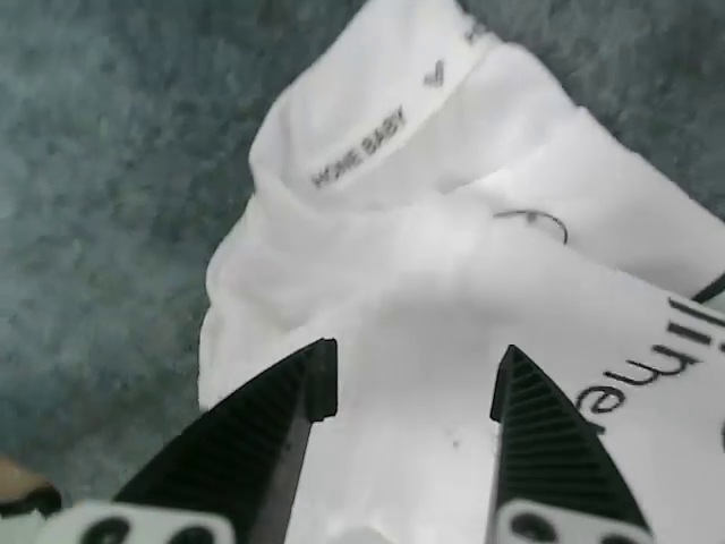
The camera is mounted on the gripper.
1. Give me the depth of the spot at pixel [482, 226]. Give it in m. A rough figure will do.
about 0.14 meters
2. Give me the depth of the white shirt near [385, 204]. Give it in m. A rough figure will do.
about 0.13 meters
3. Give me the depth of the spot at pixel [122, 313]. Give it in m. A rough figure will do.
about 0.16 meters
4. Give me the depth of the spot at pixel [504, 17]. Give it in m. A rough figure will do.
about 0.13 meters
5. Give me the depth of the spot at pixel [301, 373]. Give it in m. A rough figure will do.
about 0.12 meters
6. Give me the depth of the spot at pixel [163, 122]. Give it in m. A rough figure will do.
about 0.14 meters
